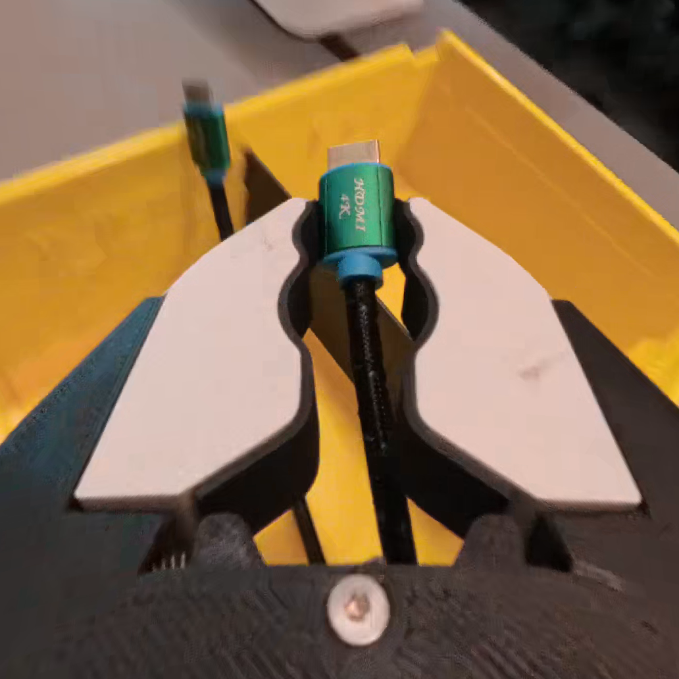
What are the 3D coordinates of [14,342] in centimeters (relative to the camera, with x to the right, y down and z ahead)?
(-14.3, -0.4, 24.2)

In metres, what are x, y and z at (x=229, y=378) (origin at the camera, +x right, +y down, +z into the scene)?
(-0.016, 0.004, 0.082)

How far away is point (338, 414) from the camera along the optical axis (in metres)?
0.287

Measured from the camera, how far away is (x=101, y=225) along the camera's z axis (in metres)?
0.219

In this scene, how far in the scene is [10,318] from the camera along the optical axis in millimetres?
228

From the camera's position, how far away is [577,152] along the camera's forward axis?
0.260 metres

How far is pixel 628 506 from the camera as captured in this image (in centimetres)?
6.7

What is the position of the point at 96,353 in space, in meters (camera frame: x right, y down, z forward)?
(-0.038, 0.000, 0.086)

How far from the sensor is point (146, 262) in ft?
0.847

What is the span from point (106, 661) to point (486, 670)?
0.033 m

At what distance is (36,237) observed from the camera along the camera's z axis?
0.202 m

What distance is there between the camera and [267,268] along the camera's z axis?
10.1 cm

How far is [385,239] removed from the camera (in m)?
0.120
